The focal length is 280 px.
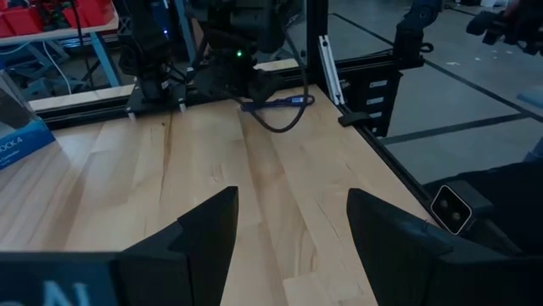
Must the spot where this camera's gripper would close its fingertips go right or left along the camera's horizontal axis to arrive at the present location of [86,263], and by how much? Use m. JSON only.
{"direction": "left", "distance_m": 0.034}

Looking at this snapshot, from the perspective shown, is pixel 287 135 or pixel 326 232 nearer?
pixel 326 232

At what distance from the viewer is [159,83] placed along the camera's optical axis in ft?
1.88

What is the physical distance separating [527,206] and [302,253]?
0.54 metres

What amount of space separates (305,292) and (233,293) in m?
0.07

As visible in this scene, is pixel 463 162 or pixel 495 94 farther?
pixel 495 94

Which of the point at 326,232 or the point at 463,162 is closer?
the point at 326,232

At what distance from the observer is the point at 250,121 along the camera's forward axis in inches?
21.43

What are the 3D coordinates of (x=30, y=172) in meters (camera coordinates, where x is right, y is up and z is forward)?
(-0.418, -0.028, 0.466)

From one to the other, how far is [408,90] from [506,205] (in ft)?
6.91

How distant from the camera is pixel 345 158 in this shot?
43.3 cm

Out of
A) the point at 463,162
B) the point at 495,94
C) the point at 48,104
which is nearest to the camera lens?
the point at 48,104

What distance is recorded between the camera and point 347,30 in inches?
146.18

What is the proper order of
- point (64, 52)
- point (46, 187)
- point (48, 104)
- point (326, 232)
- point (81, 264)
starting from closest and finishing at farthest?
point (81, 264), point (326, 232), point (46, 187), point (48, 104), point (64, 52)

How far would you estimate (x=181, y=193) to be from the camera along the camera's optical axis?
398 mm

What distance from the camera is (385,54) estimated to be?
27.50 inches

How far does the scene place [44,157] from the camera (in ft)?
1.63

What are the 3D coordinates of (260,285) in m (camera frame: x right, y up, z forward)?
(-0.014, -0.134, 0.284)

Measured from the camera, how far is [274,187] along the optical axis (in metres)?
0.40

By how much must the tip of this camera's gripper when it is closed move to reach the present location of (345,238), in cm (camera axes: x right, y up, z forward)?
(7.4, -7.7, 21.1)

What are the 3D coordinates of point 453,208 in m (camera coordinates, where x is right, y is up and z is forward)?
(0.197, -0.058, 0.298)

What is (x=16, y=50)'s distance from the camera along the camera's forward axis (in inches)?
96.88

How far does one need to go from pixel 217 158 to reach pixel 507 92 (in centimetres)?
281.6

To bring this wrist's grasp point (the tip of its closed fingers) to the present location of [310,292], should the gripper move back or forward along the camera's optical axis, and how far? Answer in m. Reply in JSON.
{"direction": "forward", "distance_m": 0.164}

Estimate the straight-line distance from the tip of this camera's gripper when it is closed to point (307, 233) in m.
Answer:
0.23

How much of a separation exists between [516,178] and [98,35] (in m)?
2.58

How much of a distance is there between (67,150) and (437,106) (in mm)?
2408
